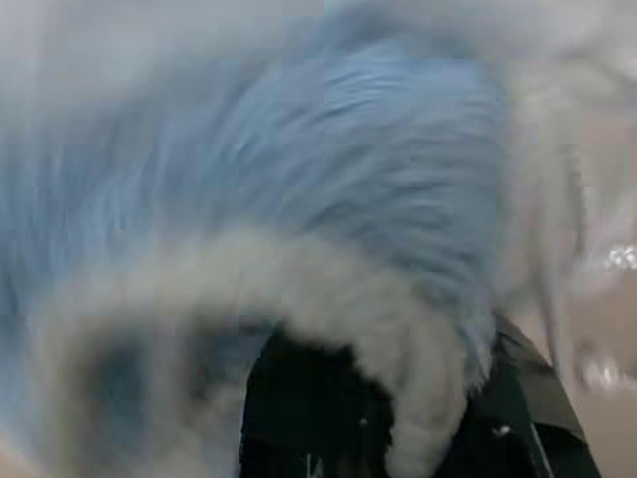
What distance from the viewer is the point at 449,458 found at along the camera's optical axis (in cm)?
6.2

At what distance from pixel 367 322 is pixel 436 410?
12 millimetres

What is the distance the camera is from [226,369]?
7.1 centimetres

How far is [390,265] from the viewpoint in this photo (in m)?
0.06

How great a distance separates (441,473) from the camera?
62 mm

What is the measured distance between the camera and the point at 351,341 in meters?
0.06

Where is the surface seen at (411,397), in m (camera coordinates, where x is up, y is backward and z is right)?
(-0.017, -0.058, 0.010)

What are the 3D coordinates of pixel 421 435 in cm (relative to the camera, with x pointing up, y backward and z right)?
(-2.2, -6.0, 1.2)

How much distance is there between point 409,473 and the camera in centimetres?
6.3

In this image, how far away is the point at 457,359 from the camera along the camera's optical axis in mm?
58

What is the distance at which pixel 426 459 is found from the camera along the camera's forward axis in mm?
62

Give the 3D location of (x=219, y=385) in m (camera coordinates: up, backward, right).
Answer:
(-0.020, -0.072, -0.013)

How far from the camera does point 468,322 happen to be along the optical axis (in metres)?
0.06
